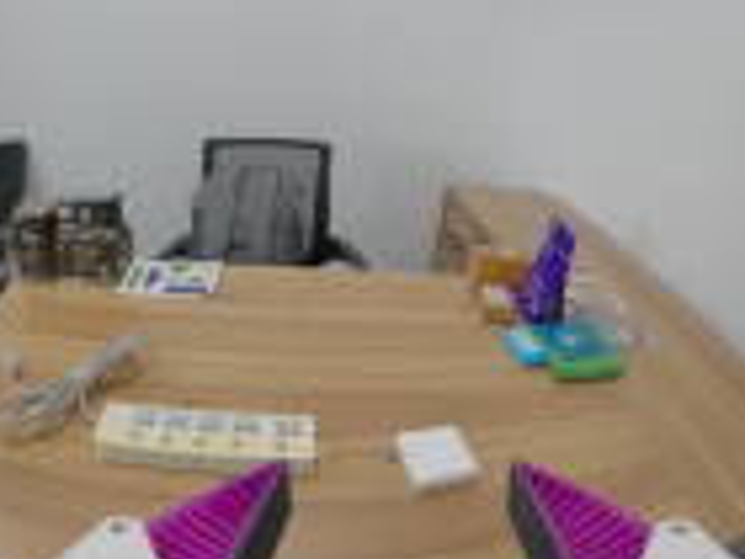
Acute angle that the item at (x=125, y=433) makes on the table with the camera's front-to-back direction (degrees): 79 degrees
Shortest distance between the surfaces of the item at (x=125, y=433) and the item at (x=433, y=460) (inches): 4 inches
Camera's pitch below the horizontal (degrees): 27 degrees
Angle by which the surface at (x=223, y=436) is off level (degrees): 1 degree
